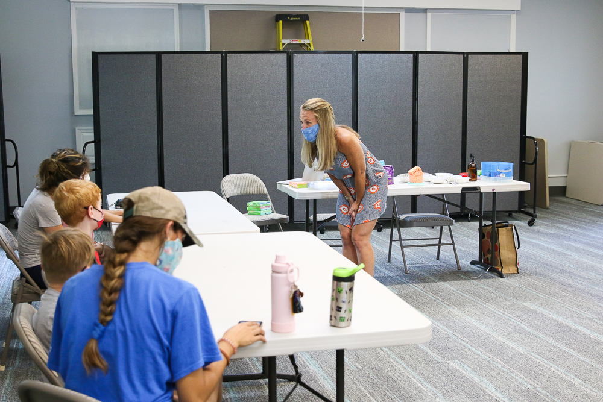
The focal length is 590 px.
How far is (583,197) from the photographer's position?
802cm

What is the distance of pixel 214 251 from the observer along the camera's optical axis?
2.45 meters

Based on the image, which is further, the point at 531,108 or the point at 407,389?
the point at 531,108

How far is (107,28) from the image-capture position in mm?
6730

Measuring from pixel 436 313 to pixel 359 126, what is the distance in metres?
3.17

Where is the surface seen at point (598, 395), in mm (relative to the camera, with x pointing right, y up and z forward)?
(1304, -855, 2588)

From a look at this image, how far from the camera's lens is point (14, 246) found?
2.96 metres

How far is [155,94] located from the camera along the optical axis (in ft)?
20.3

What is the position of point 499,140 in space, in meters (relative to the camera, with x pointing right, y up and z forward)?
(2.27, 0.69, 6.74)

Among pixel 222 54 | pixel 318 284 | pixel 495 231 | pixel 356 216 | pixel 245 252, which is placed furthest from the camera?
pixel 222 54

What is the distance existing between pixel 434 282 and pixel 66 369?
11.2 feet

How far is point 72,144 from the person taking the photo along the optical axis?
6906 mm

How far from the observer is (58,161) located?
9.07 ft

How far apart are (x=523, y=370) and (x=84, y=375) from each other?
224 cm

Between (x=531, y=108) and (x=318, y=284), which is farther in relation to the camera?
(x=531, y=108)

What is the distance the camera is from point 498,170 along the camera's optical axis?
4672 mm

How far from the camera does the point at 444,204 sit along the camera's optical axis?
524 centimetres

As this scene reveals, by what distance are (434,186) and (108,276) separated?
349cm

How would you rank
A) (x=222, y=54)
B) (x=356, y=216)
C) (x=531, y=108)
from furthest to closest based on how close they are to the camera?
(x=531, y=108) > (x=222, y=54) > (x=356, y=216)

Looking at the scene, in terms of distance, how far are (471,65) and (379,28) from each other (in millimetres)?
1323

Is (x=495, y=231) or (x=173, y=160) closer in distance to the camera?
(x=495, y=231)

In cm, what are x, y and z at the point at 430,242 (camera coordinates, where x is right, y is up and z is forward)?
(125, -40, 568)

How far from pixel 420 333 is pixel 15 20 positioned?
660 cm
